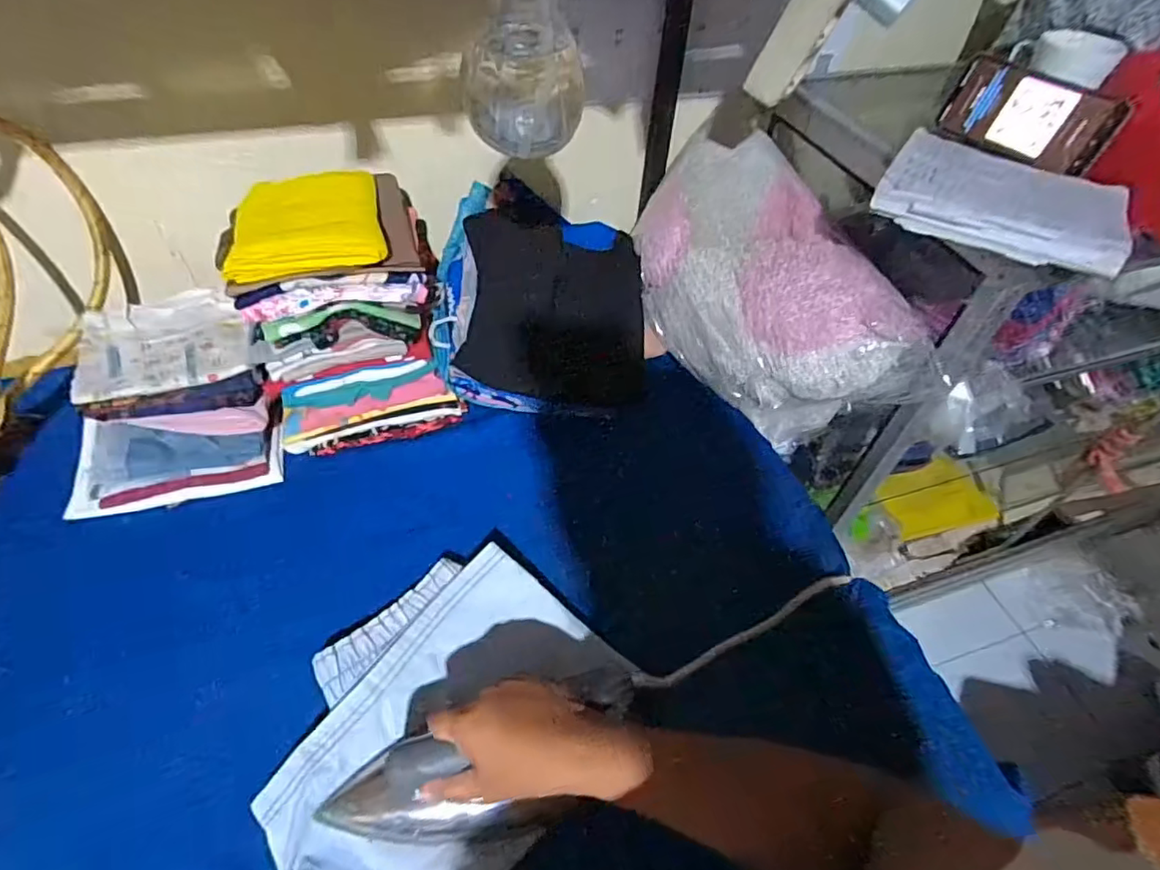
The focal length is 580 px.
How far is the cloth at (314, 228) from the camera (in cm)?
59.4
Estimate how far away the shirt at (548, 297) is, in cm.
74.6
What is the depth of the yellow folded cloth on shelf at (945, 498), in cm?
131.8
